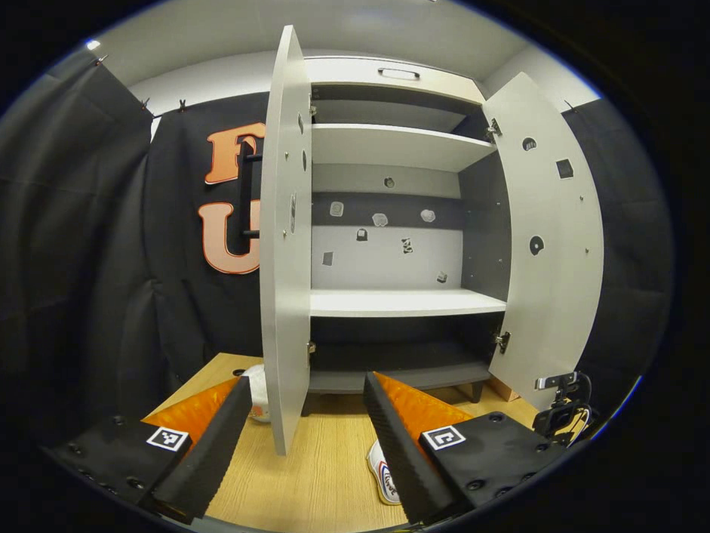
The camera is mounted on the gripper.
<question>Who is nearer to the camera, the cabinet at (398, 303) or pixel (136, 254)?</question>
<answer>the cabinet at (398, 303)</answer>
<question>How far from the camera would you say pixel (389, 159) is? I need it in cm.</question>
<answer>64.6cm</answer>
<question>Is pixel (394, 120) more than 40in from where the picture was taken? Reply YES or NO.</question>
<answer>NO</answer>
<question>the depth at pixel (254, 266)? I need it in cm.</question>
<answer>78.0cm</answer>
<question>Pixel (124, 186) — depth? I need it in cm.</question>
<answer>53.7cm</answer>
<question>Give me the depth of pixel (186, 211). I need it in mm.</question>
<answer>755mm</answer>
